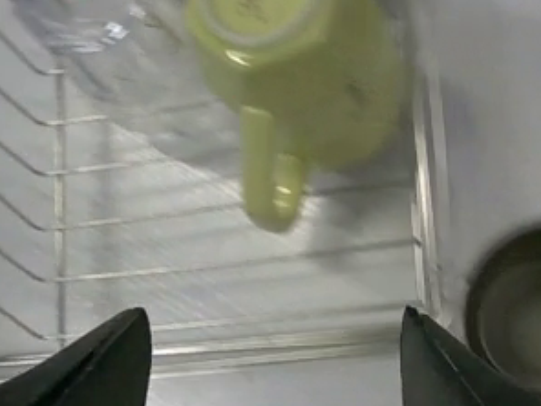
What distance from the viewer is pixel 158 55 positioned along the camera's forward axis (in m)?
0.334

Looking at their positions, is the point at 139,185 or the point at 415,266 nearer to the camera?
the point at 415,266

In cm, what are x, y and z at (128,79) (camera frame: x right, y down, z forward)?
(-6.5, -5.7, 33.7)

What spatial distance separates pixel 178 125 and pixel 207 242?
0.219ft

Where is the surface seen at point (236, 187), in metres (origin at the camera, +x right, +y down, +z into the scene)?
(-0.018, -0.008, 0.399)

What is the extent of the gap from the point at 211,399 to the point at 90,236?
11.8cm

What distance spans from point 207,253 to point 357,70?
154mm

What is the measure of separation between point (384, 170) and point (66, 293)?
0.195m

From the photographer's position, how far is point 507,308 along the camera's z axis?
33.0 centimetres

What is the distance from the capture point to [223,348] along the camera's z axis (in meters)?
0.384

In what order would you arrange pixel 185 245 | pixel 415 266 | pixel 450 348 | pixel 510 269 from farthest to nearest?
pixel 185 245 → pixel 415 266 → pixel 510 269 → pixel 450 348

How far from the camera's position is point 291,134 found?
300mm

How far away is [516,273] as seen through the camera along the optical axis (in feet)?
1.025

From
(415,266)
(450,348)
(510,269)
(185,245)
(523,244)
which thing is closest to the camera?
(450,348)

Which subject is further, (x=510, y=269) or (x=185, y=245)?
(x=185, y=245)

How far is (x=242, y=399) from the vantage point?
375 mm

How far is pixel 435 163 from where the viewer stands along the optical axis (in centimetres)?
37.0

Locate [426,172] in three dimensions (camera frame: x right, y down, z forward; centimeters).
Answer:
(8.1, -1.5, 37.0)

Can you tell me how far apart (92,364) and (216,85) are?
19.4cm

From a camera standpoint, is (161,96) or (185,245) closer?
(161,96)

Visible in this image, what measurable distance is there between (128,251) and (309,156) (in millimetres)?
139

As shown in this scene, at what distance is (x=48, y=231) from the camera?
1.406 ft

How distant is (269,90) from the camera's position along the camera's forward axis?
0.275 meters
